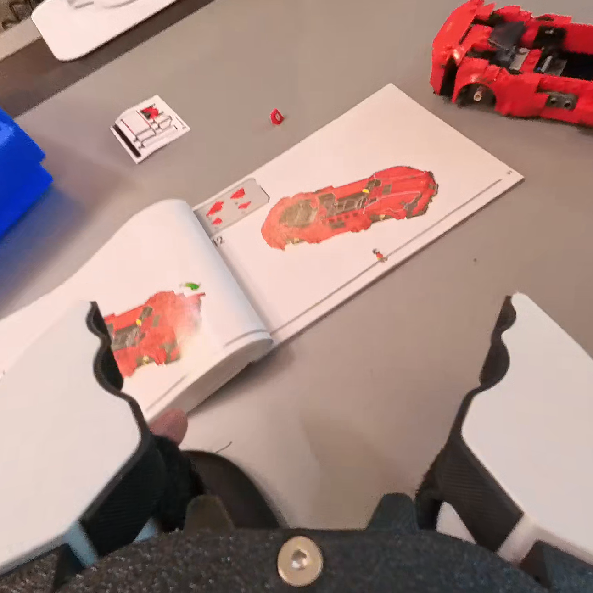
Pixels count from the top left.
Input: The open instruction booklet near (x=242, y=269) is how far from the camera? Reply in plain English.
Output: Measured from the camera, the open instruction booklet near (x=242, y=269) is 237 mm away.
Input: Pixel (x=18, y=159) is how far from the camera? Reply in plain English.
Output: Measured from the camera, pixel (x=18, y=159) is 263 mm away.
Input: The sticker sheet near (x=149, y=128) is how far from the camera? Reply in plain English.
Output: Measured from the camera, the sticker sheet near (x=149, y=128) is 319 mm away.
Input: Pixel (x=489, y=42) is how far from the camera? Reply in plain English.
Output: Measured from the camera, pixel (x=489, y=42) is 236 mm away.
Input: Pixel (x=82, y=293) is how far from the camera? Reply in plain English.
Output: Measured from the camera, pixel (x=82, y=293) is 247 mm away.
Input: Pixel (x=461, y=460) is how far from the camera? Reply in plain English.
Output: Measured from the camera, pixel (x=461, y=460) is 67 mm away.
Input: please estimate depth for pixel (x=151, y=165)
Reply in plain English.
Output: Pixel (x=151, y=165) appears at a camera distance of 302 mm.
